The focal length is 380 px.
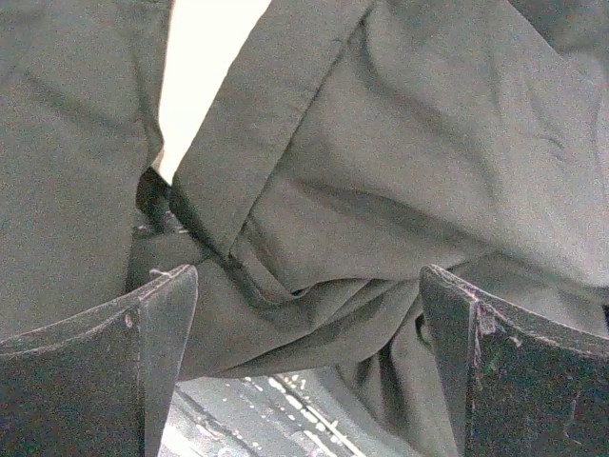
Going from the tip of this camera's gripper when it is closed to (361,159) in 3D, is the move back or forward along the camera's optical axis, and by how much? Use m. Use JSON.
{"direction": "forward", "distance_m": 0.024}

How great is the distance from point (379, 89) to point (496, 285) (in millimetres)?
140

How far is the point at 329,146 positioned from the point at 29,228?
0.432 ft

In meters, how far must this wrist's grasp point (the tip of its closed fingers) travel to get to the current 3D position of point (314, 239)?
0.036

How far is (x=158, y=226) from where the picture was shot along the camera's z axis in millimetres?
214

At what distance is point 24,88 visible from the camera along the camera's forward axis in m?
0.173

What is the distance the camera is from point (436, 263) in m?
0.181

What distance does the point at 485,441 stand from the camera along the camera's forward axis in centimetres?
9.5

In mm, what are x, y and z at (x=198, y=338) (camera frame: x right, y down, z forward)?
(-55, 52, 183)

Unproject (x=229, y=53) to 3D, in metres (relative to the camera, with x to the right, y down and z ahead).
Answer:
(-0.048, -0.106, 0.220)

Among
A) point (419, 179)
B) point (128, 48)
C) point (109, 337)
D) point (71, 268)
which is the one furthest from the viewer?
point (128, 48)

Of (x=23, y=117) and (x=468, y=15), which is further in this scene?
(x=468, y=15)

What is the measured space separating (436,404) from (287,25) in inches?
9.01

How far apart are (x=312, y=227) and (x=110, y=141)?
0.330 ft

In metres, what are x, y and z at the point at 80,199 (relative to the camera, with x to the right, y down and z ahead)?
(-0.095, -0.014, 0.153)

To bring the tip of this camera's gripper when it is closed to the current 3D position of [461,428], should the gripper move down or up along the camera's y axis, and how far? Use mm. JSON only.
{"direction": "down", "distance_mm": 42}

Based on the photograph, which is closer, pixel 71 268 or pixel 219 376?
pixel 71 268

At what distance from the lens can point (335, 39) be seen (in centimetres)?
17.7

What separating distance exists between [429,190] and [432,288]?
0.180 ft

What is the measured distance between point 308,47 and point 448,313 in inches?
5.34

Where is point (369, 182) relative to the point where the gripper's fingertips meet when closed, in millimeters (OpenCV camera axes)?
(28, -39, 22)

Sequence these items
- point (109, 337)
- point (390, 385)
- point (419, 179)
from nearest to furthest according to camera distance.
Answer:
point (109, 337) → point (419, 179) → point (390, 385)

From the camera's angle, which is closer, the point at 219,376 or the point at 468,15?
the point at 468,15

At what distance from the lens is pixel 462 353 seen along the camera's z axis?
0.356 feet

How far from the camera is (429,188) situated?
0.566 feet

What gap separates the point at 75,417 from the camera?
0.073 m

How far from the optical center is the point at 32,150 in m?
0.154
